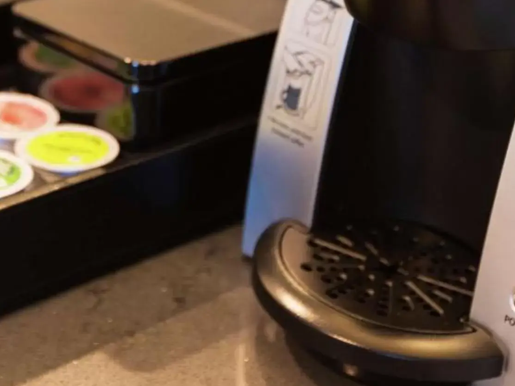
### what is distance of the drip tray at <376, 298> to the camera
77.4 cm.

### Next, the distance between the drip tray at <376, 298> and point <405, 4>.
12.6 cm.

### Point <341, 37> and point <455, 79>: distance?
5.4 cm.

